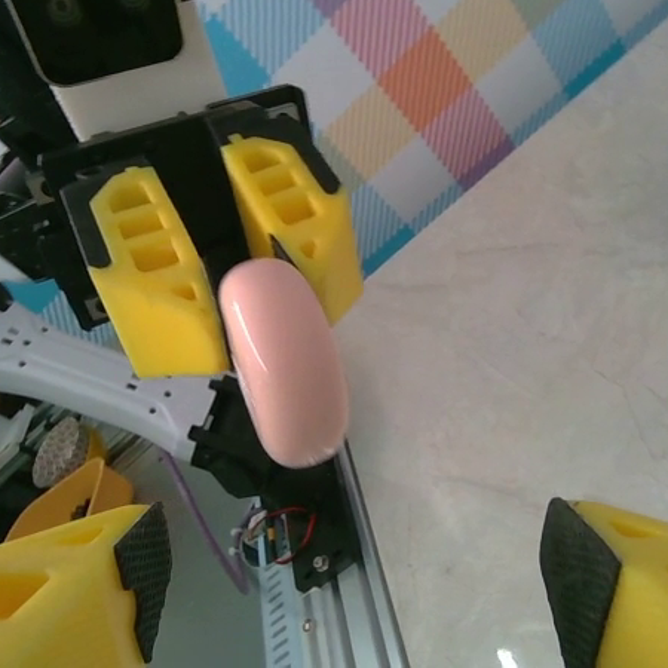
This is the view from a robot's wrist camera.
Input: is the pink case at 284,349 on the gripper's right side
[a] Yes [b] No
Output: b
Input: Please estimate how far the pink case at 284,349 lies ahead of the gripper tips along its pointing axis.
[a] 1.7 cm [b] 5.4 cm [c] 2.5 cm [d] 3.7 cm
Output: d
